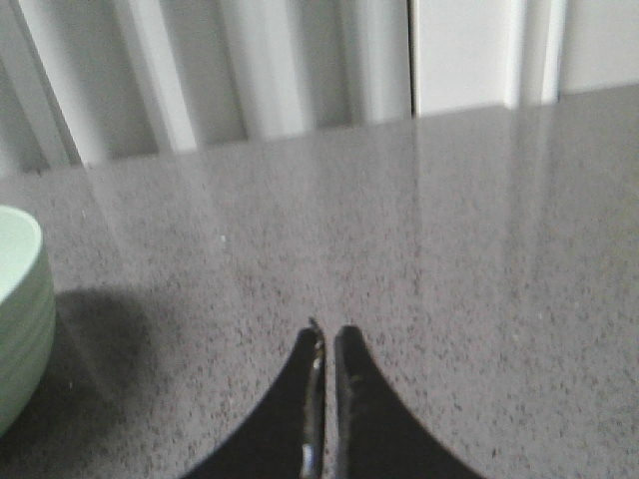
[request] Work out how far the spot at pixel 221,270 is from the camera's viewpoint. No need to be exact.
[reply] Estimated at 39 centimeters.
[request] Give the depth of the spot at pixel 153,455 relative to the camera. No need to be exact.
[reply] The camera is 25 centimeters from the spot at pixel 153,455.
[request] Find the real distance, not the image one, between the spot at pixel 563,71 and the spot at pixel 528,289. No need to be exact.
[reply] It comes to 43 centimeters.
